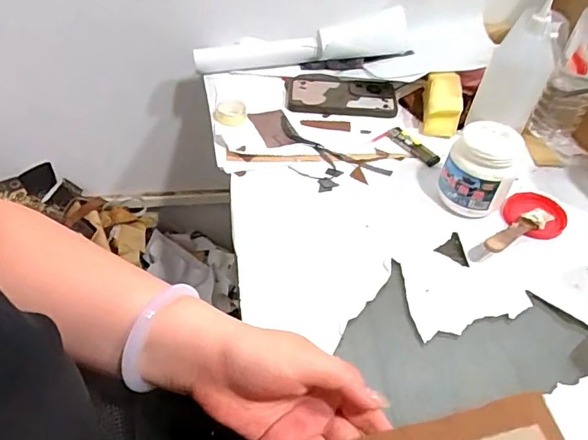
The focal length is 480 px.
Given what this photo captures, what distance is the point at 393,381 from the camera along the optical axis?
0.44m

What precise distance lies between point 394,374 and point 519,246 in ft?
0.72

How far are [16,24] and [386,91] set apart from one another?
557 millimetres

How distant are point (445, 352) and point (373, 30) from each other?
559 millimetres

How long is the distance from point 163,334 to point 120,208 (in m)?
0.72

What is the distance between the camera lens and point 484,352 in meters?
0.45

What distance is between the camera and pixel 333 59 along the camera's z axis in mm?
783

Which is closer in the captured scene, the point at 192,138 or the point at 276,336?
the point at 276,336

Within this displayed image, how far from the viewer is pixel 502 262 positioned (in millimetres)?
520

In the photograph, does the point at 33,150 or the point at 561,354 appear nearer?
the point at 561,354

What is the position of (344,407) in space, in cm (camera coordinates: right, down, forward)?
(3.6, 13.3, 33.9)

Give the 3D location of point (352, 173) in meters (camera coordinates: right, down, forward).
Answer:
(0.076, -0.061, 0.617)

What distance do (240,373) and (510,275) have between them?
1.076ft

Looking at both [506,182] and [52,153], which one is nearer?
[506,182]

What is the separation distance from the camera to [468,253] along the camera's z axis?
0.52 m

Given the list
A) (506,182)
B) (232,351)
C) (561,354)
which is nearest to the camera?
(232,351)

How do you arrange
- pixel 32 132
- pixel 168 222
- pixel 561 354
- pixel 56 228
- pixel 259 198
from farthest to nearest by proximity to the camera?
pixel 168 222 > pixel 32 132 > pixel 259 198 > pixel 561 354 > pixel 56 228

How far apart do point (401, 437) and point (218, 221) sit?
0.84 meters

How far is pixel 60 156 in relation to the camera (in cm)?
93.8

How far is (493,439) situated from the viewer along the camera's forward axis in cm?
29.6

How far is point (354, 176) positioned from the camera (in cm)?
61.7

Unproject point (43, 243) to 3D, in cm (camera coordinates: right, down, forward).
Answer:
(-20.0, 1.9, 38.0)

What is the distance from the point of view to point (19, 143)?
0.91m
